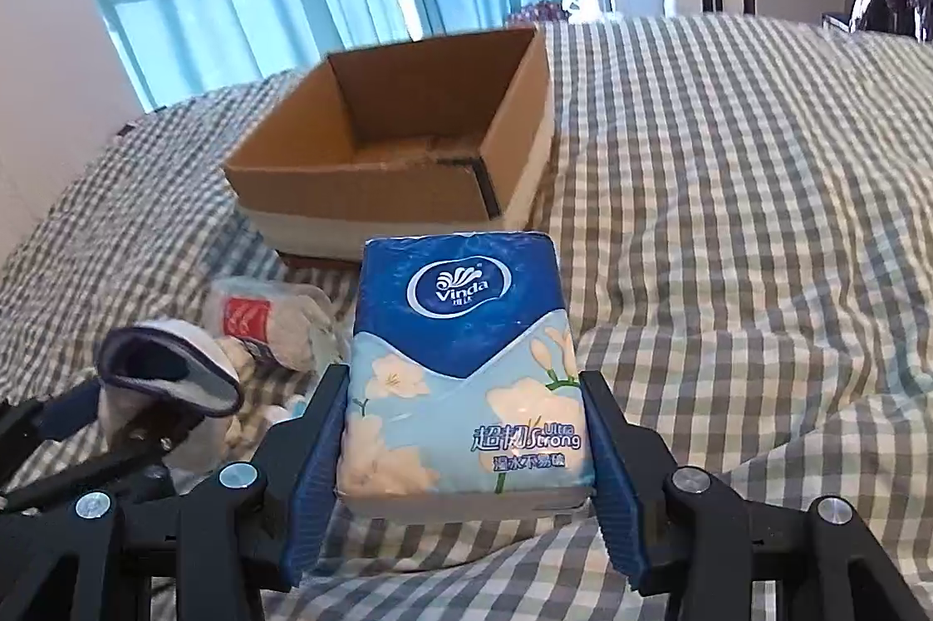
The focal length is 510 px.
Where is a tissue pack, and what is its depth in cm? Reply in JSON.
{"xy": [462, 371], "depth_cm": 10.4}
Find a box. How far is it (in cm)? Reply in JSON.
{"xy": [383, 180], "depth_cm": 31.1}
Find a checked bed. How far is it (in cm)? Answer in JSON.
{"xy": [798, 271], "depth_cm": 28.2}
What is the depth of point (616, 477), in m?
0.078
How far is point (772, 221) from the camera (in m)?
0.313
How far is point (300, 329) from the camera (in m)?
0.329
